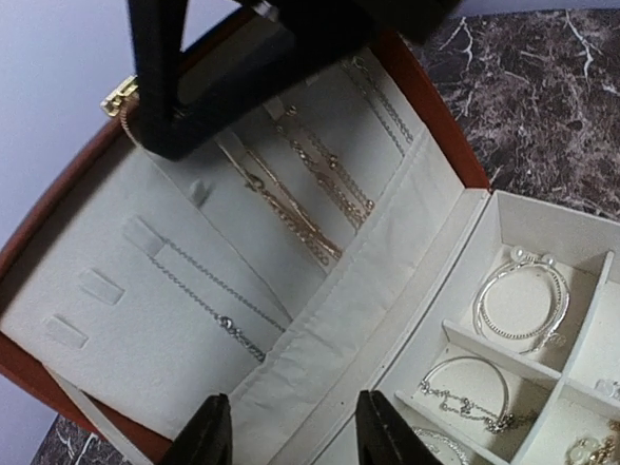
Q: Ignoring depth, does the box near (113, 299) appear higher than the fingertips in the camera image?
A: Yes.
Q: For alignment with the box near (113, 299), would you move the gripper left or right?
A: From what I can see, left.
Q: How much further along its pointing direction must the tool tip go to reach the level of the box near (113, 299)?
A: It's 1.7 in.
